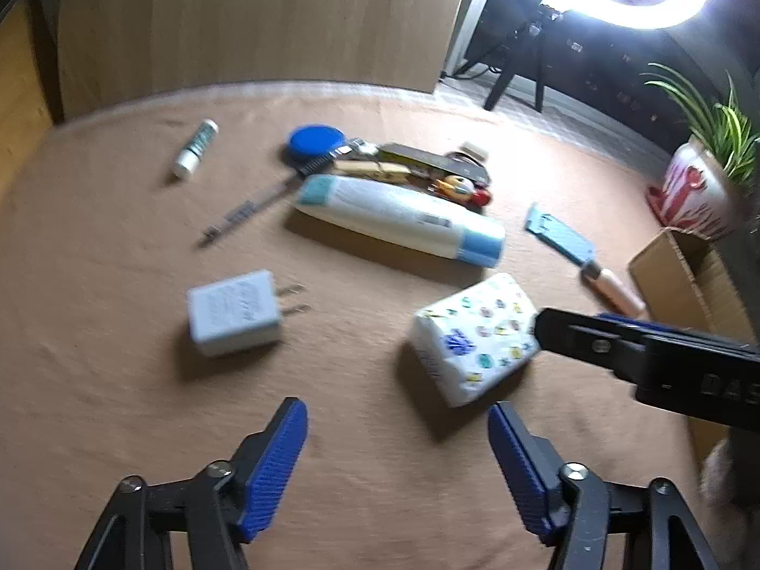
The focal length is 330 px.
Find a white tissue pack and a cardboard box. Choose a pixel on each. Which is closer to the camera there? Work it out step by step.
White tissue pack: pixel (471, 338), depth ≈ 16.8 cm
Cardboard box: pixel (679, 275), depth ≈ 22.1 cm
Comparison: 16.8 < 22.1
Closer to the camera: white tissue pack
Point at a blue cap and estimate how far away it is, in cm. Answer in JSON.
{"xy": [483, 241], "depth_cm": 20.7}
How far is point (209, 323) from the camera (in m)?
0.144
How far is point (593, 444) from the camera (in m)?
0.185
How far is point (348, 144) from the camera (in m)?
0.244
